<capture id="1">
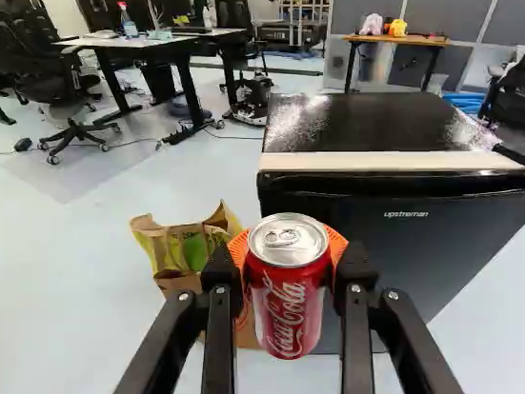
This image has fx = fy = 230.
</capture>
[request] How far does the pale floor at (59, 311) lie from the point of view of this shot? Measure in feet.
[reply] 3.5 feet.
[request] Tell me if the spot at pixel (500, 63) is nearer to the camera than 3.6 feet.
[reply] No.
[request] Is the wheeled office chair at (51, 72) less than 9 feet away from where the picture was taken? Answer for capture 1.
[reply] Yes.
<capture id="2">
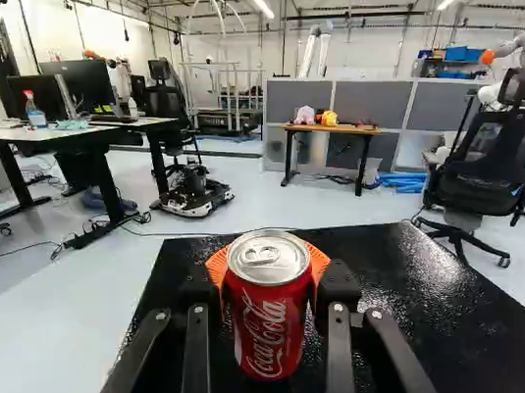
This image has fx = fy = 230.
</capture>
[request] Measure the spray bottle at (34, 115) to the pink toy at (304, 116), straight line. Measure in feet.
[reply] 7.4 feet.
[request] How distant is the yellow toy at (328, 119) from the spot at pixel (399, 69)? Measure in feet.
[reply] 19.0 feet.
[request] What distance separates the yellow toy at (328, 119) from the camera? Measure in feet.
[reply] 8.5 feet.
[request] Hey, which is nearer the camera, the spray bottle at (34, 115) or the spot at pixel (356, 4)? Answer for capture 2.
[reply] The spray bottle at (34, 115).
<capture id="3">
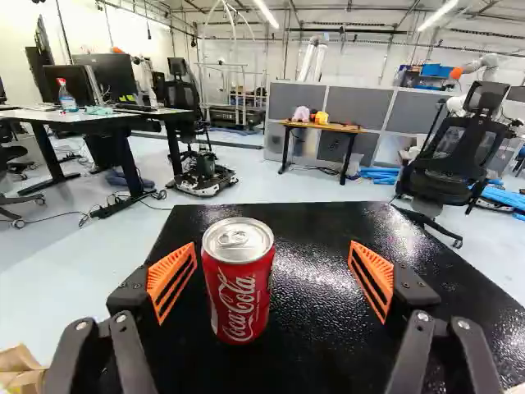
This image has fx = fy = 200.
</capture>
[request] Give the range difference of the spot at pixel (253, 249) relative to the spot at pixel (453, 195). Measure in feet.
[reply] -4.3 feet.
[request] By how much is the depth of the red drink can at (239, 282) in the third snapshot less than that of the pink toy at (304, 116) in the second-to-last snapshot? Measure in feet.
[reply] 8.1 feet.
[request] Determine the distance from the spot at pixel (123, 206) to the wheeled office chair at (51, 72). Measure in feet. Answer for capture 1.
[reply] 3.6 feet.
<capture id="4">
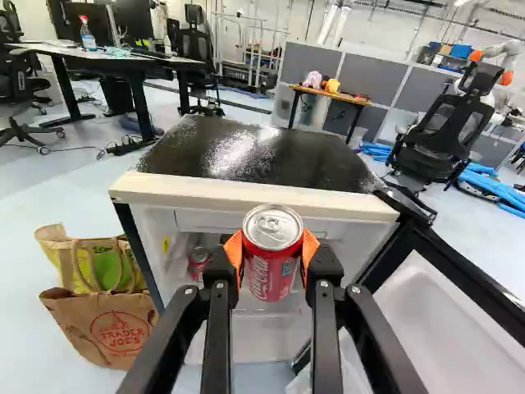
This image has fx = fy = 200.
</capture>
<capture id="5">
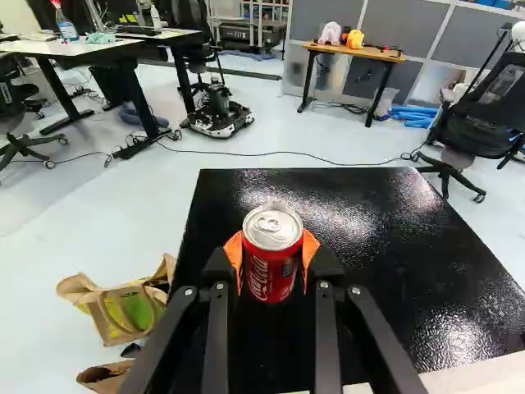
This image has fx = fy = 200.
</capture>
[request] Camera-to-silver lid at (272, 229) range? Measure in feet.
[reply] 0.6 feet.
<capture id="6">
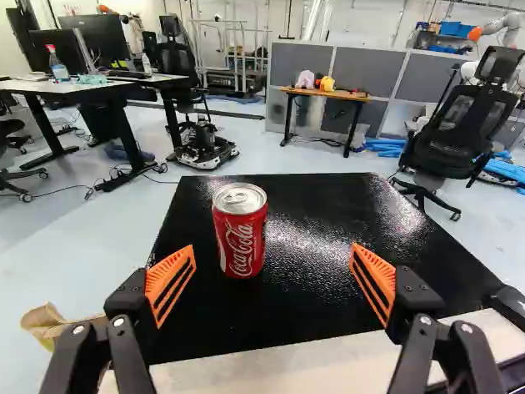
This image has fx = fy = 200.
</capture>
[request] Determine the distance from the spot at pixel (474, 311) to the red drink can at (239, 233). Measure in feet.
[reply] 0.9 feet.
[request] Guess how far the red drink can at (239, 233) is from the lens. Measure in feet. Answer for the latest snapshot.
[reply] 0.7 feet.
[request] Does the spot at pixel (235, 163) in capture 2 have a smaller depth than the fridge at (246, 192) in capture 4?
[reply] No.
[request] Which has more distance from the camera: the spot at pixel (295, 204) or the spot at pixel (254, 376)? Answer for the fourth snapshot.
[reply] The spot at pixel (254, 376).
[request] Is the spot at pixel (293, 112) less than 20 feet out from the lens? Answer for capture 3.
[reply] Yes.
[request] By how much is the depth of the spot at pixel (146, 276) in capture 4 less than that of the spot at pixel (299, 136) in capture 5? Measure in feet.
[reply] 5.8 feet.
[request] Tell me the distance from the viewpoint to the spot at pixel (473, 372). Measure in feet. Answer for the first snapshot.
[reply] 2.4 feet.
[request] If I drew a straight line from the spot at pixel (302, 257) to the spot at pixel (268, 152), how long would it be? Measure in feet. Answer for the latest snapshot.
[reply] 8.0 feet.
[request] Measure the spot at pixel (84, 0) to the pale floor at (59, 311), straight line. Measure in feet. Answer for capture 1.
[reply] 15.7 feet.
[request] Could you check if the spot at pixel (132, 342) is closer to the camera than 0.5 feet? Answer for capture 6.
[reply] Yes.
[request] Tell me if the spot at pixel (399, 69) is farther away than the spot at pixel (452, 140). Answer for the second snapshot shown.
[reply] Yes.
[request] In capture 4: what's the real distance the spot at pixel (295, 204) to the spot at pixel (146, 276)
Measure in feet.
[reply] 1.0 feet.
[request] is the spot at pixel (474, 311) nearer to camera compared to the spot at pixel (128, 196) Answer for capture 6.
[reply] Yes.
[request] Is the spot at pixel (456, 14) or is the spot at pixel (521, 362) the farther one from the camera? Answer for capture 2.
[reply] The spot at pixel (456, 14).
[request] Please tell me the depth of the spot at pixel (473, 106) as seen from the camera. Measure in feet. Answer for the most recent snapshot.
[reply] 3.8 feet.
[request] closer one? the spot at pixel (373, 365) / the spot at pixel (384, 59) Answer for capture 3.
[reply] The spot at pixel (373, 365).
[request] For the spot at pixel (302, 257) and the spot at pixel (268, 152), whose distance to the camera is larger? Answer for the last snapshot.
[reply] The spot at pixel (268, 152).
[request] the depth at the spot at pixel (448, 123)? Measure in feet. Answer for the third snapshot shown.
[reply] 4.2 feet.
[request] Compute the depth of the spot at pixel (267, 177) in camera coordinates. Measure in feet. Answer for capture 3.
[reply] 8.9 feet.
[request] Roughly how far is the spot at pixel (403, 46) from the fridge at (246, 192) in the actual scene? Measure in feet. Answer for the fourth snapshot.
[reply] 27.6 feet.
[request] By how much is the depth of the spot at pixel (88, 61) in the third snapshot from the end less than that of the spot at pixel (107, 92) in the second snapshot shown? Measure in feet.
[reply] 2.4 feet.
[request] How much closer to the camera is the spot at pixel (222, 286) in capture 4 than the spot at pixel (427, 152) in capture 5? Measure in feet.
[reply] 6.3 feet.
